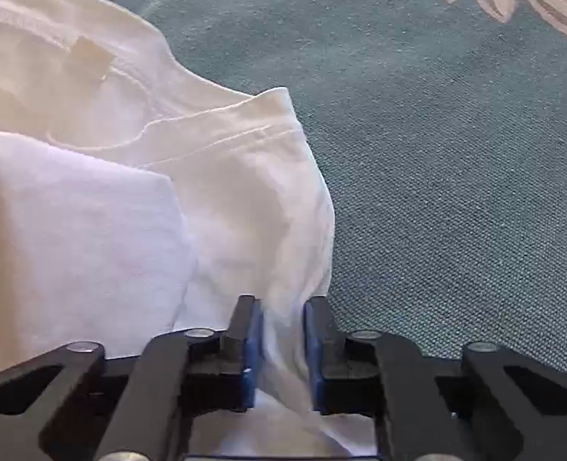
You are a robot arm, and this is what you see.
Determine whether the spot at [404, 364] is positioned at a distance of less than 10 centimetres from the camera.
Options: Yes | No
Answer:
Yes
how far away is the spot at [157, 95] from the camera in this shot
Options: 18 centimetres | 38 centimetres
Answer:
18 centimetres
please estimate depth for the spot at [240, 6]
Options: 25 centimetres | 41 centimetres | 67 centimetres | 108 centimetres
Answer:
25 centimetres
